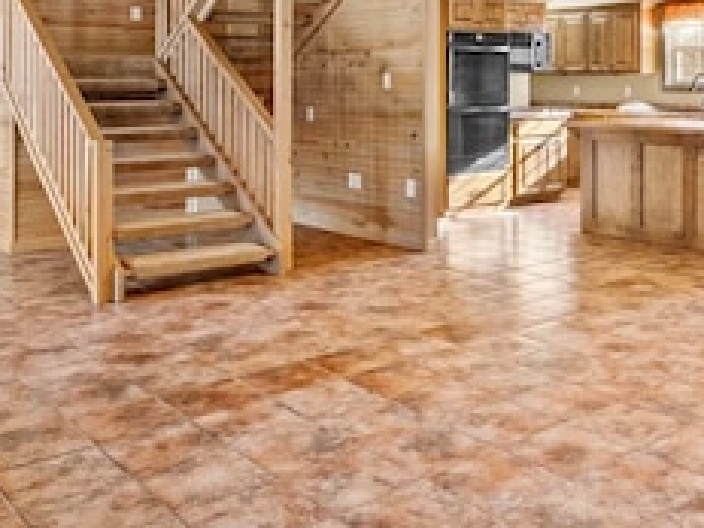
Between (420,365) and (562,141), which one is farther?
(562,141)

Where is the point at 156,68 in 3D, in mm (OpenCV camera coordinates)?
(-1497, -1573, 7523)

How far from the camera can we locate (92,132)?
558cm

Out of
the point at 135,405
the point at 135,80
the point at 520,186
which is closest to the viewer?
the point at 135,405

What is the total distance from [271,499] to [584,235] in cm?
488

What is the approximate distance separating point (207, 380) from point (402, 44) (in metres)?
3.66

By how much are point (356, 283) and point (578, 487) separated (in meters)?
3.20

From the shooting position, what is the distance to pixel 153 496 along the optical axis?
3.10 meters

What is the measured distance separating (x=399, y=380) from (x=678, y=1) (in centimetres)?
698

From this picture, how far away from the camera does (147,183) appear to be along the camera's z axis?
6.73m

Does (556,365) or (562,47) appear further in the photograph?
(562,47)

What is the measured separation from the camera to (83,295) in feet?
19.5

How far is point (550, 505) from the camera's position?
280 cm

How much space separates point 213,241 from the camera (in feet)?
22.9

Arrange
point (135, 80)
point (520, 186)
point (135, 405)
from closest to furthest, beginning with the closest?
point (135, 405)
point (135, 80)
point (520, 186)

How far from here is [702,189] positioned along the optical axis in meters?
6.40

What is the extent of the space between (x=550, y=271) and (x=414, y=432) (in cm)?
285

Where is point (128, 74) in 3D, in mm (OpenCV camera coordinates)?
(-1701, -1522, 7536)

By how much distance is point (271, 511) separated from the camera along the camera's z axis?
2.93 m

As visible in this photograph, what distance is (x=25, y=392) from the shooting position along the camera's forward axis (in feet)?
13.7

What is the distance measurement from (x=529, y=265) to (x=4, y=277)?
3.45 m

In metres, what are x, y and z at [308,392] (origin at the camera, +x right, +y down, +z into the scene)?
(-0.15, 0.51, 3.96)

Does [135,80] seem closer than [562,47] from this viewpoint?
Yes
